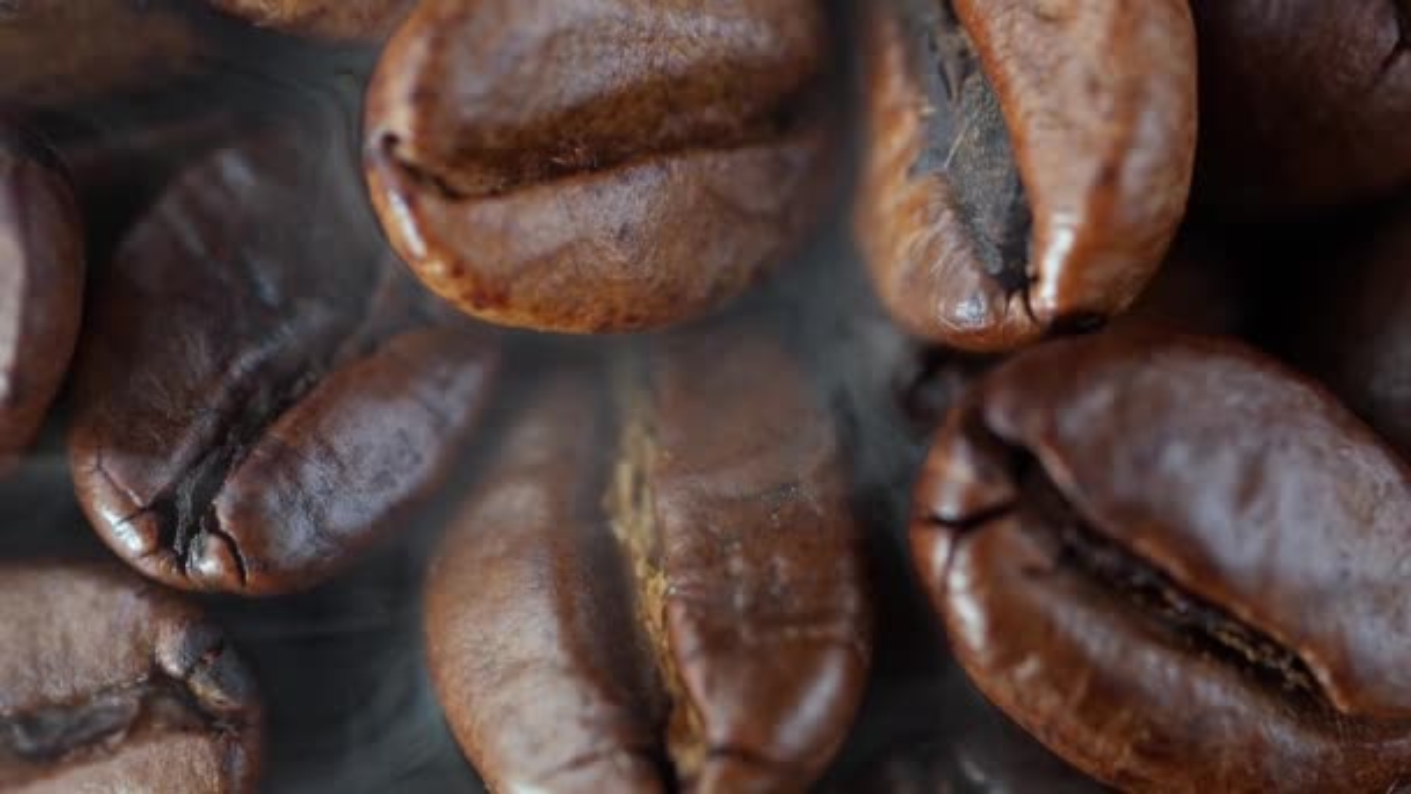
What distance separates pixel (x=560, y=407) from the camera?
It's roughly 53 mm from the lens.
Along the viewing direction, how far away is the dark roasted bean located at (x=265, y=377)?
About 51 mm.
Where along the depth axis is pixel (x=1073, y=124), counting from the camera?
Roughly 46 mm from the viewpoint.
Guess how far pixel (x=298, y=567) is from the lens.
That's 50 mm.
